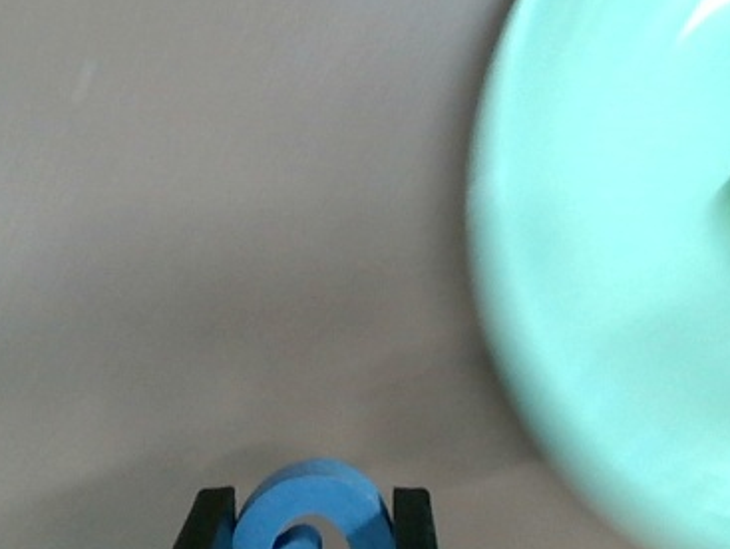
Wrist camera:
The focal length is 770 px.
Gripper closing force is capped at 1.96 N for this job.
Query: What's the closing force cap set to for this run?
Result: The closing force cap is 1.96 N.
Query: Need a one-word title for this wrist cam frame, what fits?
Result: Gripping
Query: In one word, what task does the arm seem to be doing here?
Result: Manipulation
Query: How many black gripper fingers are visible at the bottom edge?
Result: Two black gripper fingers are visible.
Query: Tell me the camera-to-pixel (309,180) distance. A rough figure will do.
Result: 19cm
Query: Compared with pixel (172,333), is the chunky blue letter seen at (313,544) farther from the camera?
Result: no
